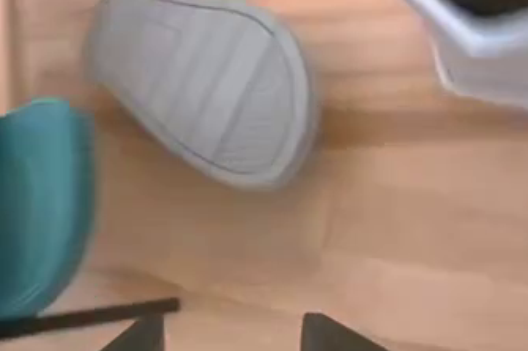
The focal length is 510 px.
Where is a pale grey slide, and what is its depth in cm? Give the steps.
Position in the image: (197, 60)
Opposite edges: (162, 142), (252, 7)
Size in the image = sqrt((252 - 162)**2 + (142 - 7)**2) = 162 px
Actual size ~ 9.7 cm
Distance from the camera = focal length * actual size / size in the image = 510 * 9.7 / 162 = 30.5 cm
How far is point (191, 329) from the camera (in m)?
0.390
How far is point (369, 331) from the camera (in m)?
0.317
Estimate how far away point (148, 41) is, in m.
0.359
